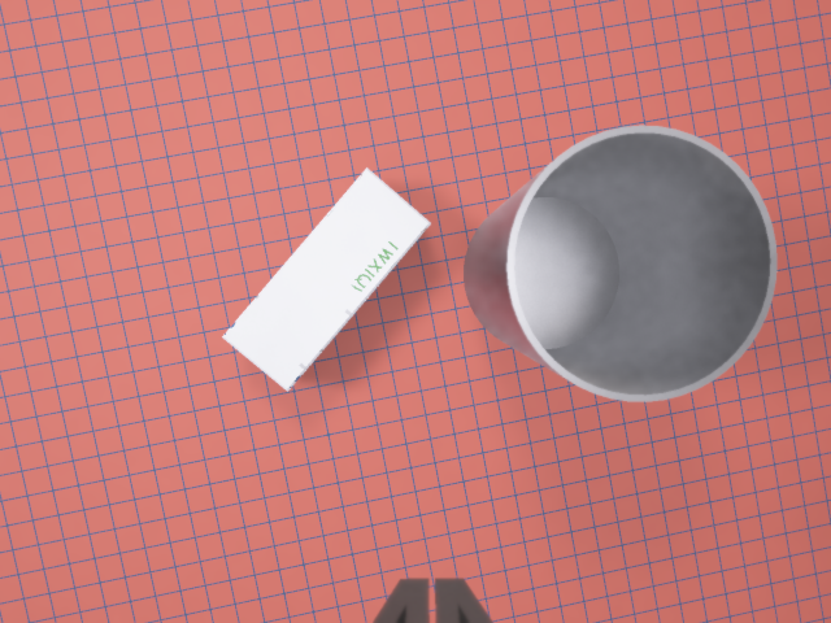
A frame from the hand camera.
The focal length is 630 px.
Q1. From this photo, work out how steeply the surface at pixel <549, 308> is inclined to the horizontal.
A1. 0°.

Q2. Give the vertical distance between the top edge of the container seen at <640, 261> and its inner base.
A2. 3.7 inches.

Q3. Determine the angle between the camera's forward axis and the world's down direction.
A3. 4°.

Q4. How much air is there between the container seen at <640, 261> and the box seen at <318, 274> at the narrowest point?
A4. 0.7 inches.

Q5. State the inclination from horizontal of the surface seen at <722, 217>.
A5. 89°.

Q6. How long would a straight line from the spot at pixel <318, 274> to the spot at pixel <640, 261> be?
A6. 4.6 inches.

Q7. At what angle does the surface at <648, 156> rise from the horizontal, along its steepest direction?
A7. 89°.

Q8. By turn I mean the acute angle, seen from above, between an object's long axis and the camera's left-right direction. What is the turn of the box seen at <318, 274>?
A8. 49°.

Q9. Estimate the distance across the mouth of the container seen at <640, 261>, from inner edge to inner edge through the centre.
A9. 2.5 inches.

